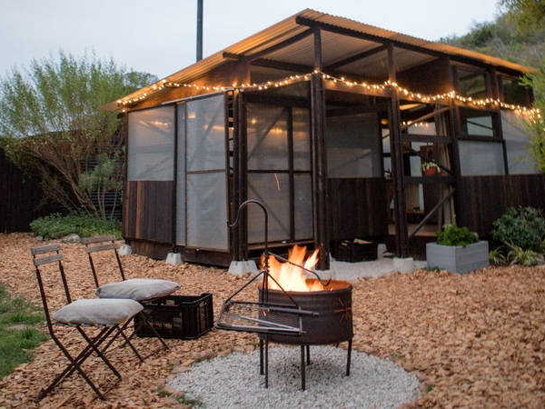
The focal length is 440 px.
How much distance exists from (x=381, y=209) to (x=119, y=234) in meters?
6.69

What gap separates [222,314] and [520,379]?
1.88 meters

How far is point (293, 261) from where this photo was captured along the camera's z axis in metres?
3.36

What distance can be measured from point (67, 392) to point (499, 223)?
284 inches

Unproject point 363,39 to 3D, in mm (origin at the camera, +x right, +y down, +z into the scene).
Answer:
(1390, -2513, 6644)

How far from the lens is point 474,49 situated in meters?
6.62

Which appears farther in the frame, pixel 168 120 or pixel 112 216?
pixel 112 216

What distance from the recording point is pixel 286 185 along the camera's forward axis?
7469 millimetres

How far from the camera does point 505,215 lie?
7763 millimetres

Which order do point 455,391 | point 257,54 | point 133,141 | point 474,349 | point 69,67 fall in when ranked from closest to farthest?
1. point 455,391
2. point 474,349
3. point 257,54
4. point 133,141
5. point 69,67

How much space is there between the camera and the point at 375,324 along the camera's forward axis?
163 inches

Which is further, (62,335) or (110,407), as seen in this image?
(62,335)

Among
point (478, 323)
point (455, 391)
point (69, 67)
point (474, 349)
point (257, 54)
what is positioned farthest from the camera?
point (69, 67)

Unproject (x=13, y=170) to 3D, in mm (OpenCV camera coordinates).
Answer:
(-7148, -939, 11992)

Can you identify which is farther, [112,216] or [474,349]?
[112,216]

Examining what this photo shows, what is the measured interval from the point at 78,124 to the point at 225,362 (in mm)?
9989

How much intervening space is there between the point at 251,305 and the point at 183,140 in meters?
4.65

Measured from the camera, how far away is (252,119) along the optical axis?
7.20 m

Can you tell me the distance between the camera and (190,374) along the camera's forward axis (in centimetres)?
311

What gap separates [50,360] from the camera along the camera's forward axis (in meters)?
3.37

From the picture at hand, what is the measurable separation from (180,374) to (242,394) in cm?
58

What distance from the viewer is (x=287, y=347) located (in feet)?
11.9

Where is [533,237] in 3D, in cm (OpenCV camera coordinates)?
(425, 54, 711)
